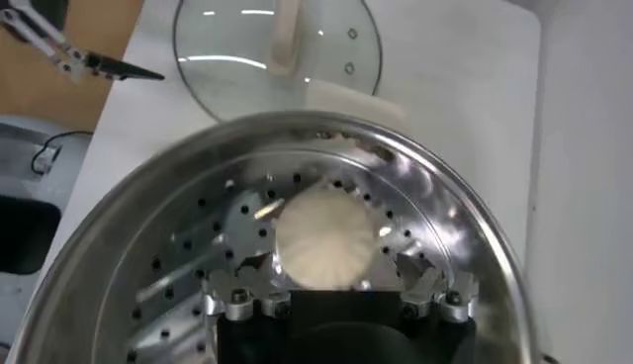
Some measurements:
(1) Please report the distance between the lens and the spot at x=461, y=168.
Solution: 46.8cm
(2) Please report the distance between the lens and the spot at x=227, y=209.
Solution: 24.9cm
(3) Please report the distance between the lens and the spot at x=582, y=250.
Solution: 39.5cm
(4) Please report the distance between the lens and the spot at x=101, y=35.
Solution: 103.0cm
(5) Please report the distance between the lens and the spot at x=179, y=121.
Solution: 40.1cm
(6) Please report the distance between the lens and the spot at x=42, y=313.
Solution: 16.1cm
